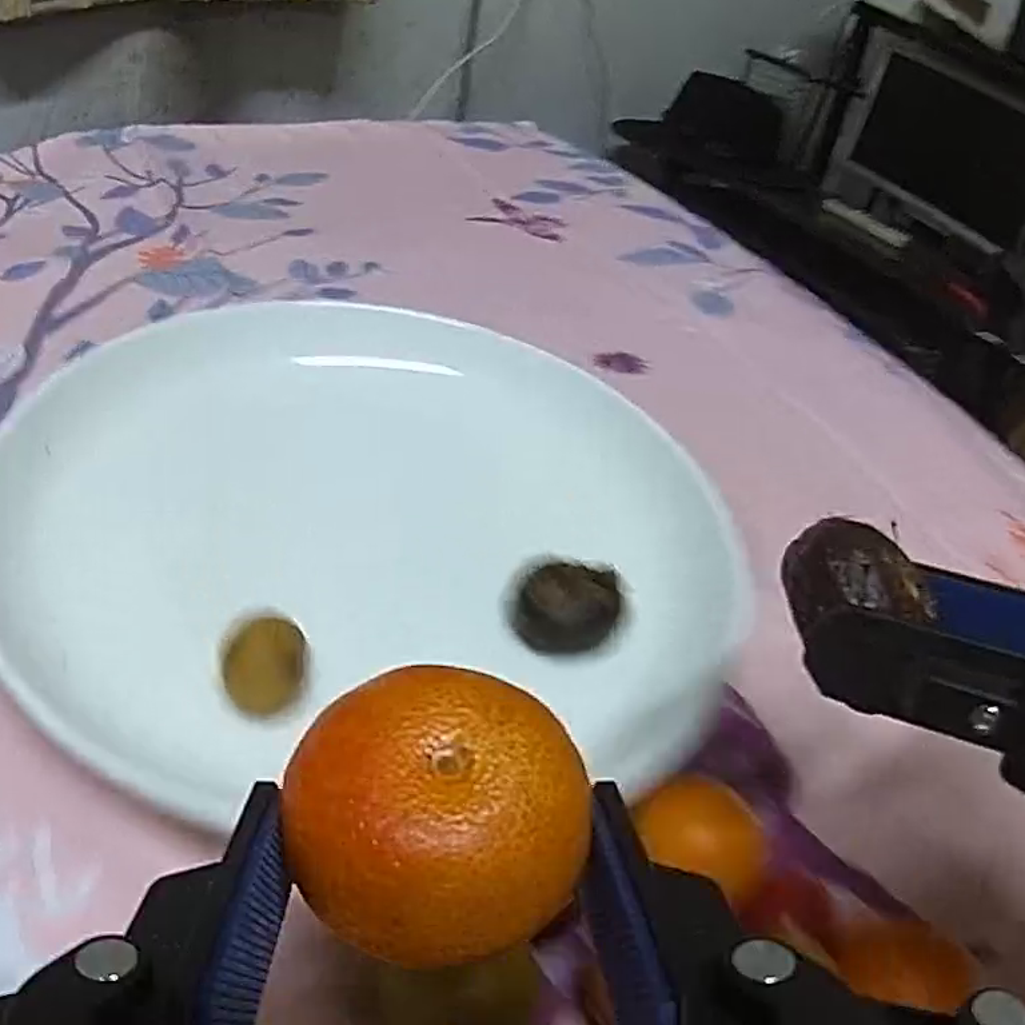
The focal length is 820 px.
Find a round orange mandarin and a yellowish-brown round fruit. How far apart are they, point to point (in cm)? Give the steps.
Round orange mandarin: pixel (438, 814), depth ≈ 9.8 cm
Yellowish-brown round fruit: pixel (264, 661), depth ≈ 21.2 cm
Difference in the image plane ≈ 4.6 cm
Depth difference = 21.2 - 9.8 = 11.4 cm
Distance = √(difference in the image plane² + depth difference²) = √(4.6² + 11.4²) = 12.3 cm
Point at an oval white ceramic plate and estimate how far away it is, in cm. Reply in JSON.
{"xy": [124, 474], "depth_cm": 28.1}
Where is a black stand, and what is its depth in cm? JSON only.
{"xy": [982, 291], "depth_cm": 89.5}
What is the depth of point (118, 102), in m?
0.856
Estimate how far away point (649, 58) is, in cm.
116.2
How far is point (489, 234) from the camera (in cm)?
50.5
